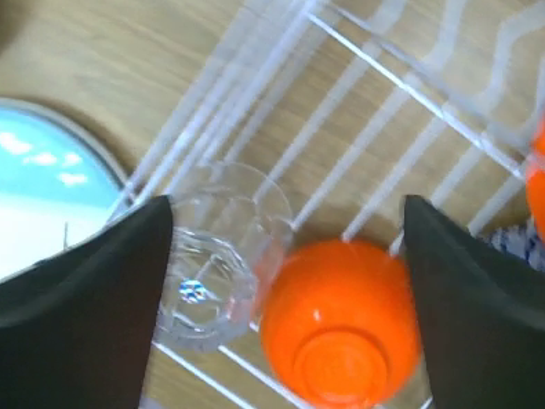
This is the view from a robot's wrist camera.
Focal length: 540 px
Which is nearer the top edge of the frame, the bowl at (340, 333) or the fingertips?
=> The fingertips.
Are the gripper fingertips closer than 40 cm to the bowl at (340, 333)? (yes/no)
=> Yes.
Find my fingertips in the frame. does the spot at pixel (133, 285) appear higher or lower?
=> Lower.
